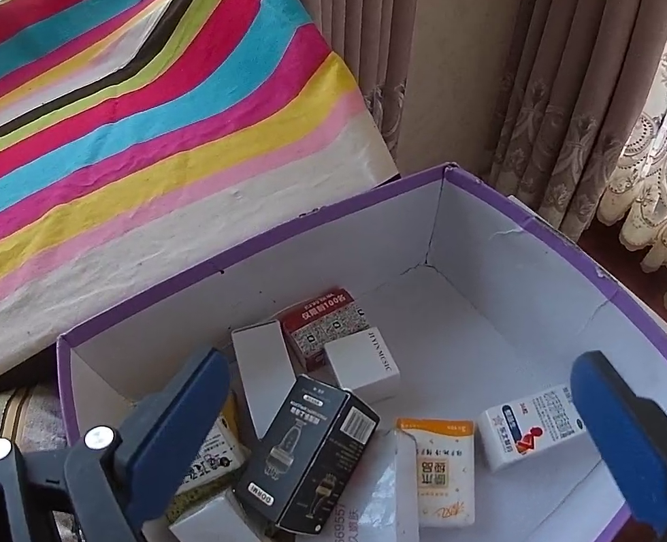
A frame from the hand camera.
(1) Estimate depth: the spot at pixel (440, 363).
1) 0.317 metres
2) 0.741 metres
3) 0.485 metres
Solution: 1)
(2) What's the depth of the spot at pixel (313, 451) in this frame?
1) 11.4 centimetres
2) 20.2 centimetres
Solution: 2)
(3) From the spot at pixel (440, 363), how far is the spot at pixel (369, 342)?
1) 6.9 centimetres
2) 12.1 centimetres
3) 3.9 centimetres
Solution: 1)
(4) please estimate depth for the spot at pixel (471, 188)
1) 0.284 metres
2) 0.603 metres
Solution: 1)
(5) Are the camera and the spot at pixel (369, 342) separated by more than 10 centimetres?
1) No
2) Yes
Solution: 2)
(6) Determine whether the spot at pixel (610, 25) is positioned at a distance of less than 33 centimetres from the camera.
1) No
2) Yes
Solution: 1)
